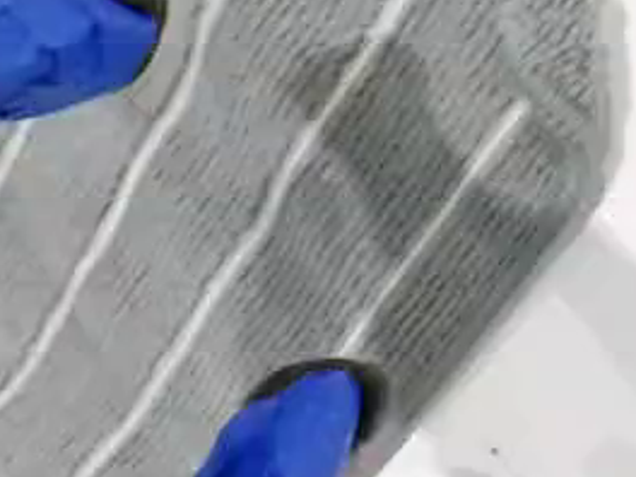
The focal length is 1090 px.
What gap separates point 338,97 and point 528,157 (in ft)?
0.097

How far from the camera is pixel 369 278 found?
16.6 cm

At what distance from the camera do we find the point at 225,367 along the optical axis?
0.185 metres

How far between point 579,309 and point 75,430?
0.099 metres

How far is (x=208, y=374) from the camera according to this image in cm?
18.7

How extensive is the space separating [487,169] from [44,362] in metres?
0.097

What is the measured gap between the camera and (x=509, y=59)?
0.145m

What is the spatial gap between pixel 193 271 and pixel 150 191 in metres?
0.015

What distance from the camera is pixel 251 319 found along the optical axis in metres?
0.179

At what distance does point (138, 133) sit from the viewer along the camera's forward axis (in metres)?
0.180

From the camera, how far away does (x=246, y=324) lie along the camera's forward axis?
0.180 metres

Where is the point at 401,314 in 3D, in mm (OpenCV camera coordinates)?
(13, 12, 167)

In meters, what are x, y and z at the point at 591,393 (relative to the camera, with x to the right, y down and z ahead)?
(0.042, 0.024, 0.163)

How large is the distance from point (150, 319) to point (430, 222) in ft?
0.189

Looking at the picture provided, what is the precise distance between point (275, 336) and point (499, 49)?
2.41 inches

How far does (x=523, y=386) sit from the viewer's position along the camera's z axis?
16.9 centimetres

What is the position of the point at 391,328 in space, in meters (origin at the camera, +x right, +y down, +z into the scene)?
(0.011, 0.014, 0.168)

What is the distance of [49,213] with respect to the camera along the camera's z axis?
0.196 metres
